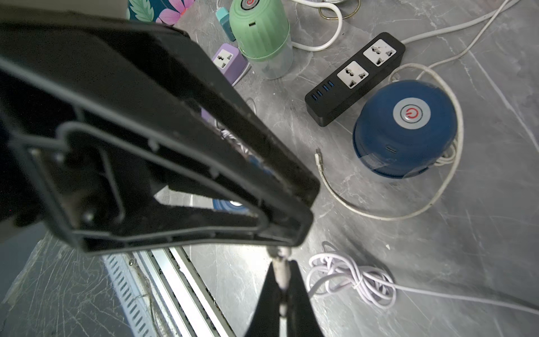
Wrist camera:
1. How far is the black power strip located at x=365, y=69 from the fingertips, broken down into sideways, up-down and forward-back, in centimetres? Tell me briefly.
12.9 centimetres right, 8.0 centimetres up and 25.1 centimetres forward from the fingertips.
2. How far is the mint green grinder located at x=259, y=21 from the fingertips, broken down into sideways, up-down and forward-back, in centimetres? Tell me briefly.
2.9 centimetres left, 13.6 centimetres up and 25.1 centimetres forward from the fingertips.
